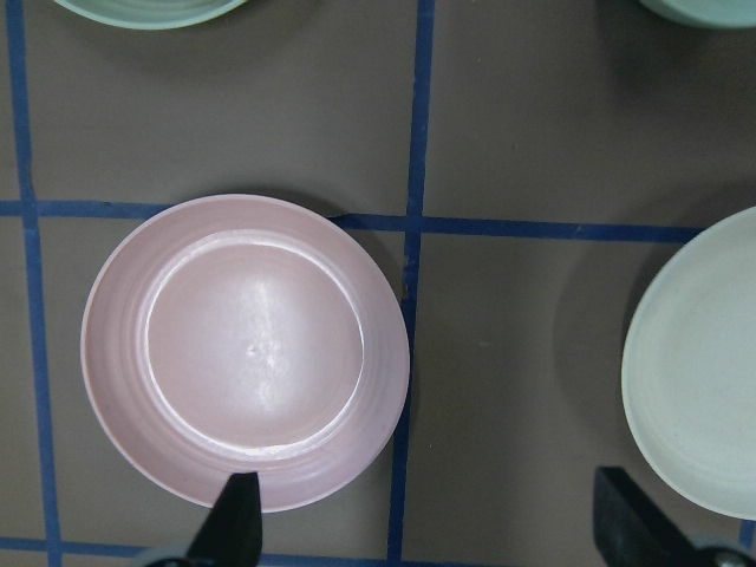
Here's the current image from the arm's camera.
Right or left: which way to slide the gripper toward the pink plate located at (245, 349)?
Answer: Left
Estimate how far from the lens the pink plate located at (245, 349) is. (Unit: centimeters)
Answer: About 35.7 cm
